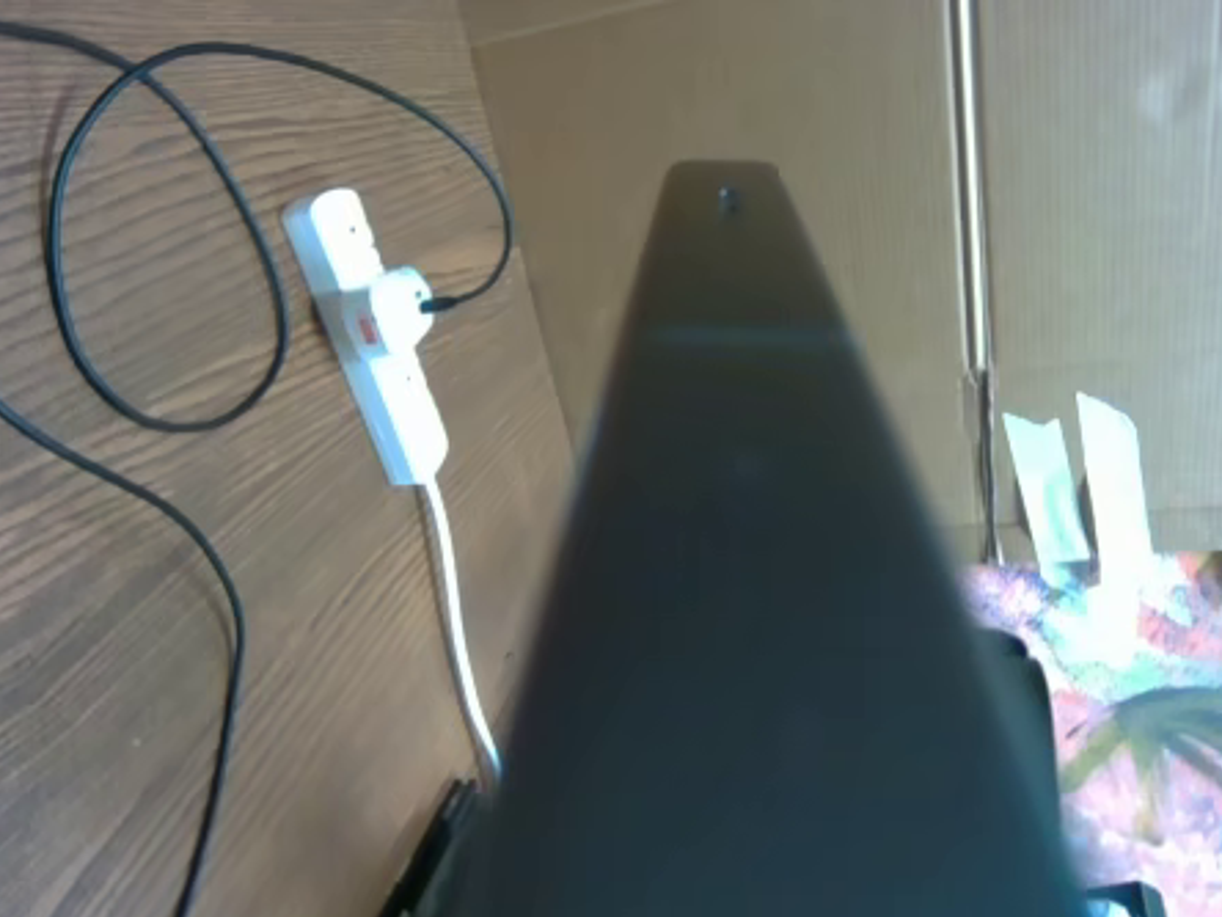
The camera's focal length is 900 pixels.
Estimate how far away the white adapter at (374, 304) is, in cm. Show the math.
Physical size ≈ 20.6 cm
Opposite edges: (327, 192), (442, 463)
Size in pixels = sqrt((442 - 327)^2 + (463 - 192)^2) = 294 px
Distance from the camera = focal length * physical size / size in pixels = 900 * 20.6 / 294 = 63.1 cm
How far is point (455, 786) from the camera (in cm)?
70.4
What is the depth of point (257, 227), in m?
0.538
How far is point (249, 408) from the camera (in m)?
0.518
